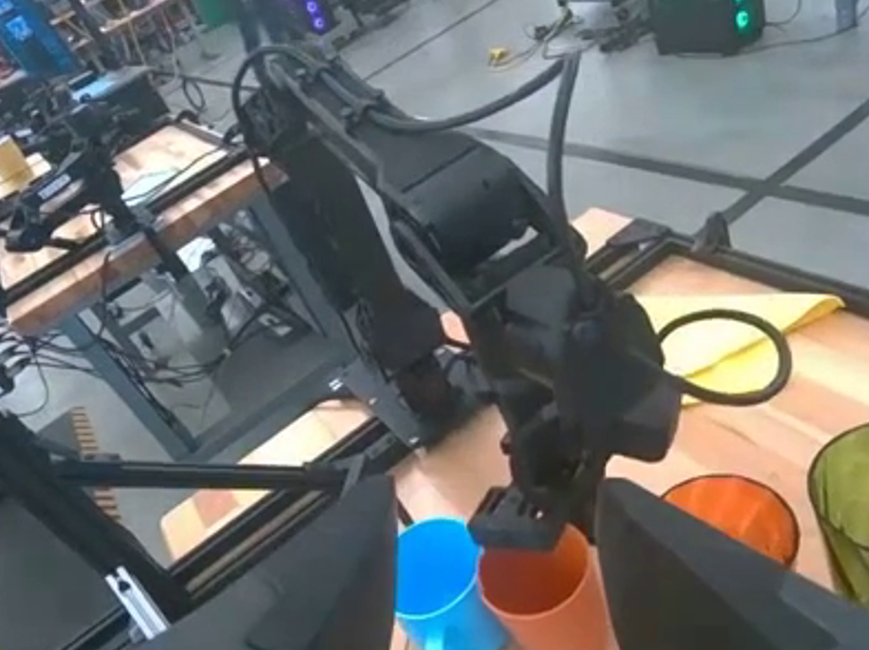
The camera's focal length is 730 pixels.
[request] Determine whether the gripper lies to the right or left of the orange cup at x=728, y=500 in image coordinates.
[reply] Left
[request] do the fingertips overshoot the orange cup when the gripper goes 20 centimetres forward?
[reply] No
